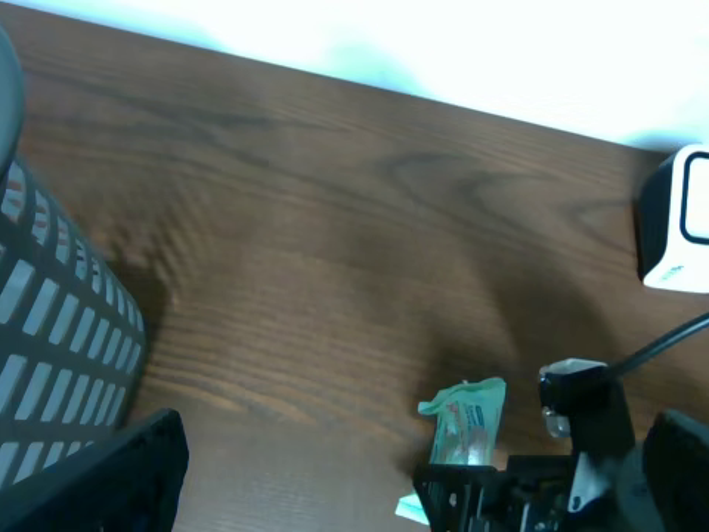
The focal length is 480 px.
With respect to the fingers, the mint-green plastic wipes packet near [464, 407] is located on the right.
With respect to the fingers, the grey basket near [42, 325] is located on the left.
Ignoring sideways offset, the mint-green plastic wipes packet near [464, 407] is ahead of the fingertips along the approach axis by 21.8 cm.
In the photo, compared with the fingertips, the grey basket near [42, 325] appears higher.
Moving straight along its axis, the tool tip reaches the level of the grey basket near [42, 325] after 11.9 cm.
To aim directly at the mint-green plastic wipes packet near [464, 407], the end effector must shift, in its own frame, down.
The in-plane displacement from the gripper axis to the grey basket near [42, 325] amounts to 17.6 cm left and 5.2 cm down.
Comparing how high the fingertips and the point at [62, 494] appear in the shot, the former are higher.
